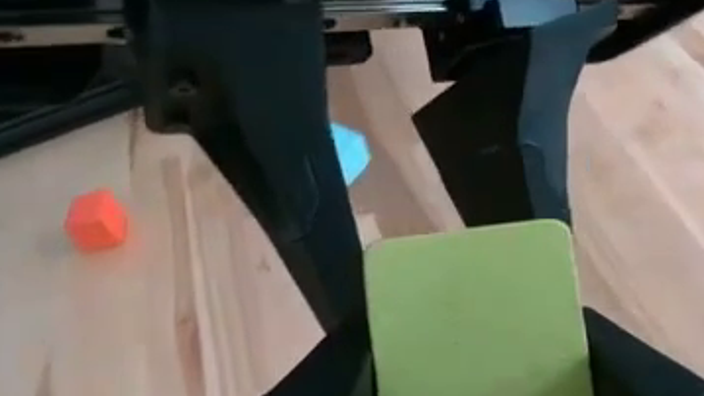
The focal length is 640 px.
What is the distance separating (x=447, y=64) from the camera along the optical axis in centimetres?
17.3

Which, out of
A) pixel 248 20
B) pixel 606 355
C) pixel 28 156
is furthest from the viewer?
pixel 28 156

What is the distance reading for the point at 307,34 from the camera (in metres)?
0.14

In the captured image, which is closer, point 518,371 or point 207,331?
point 518,371

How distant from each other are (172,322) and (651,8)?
357mm

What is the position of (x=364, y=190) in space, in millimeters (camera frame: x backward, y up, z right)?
(-466, 5, 11)

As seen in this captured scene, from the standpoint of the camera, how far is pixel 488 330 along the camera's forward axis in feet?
0.28

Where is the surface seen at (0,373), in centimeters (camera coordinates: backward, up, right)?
(-44.2, -11.8, -23.4)

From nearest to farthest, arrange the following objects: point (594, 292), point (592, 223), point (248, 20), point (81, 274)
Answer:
point (248, 20)
point (594, 292)
point (592, 223)
point (81, 274)

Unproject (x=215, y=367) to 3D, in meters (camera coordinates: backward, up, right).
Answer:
(-0.400, -0.105, -0.084)

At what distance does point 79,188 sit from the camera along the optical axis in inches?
21.69

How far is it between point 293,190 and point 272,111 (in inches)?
0.65

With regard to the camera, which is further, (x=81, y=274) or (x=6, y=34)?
(x=81, y=274)

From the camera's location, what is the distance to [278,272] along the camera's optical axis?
1.433ft

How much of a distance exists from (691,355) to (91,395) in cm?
36.0

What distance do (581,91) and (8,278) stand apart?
455 mm

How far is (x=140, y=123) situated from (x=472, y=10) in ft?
1.58

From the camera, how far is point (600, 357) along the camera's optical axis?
8.2 cm

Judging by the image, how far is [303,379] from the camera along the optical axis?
0.258 ft

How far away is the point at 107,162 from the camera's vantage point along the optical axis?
565 millimetres

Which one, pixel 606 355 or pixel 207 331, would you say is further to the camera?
pixel 207 331

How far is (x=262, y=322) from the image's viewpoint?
16.27 inches

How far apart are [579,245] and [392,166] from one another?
0.15m
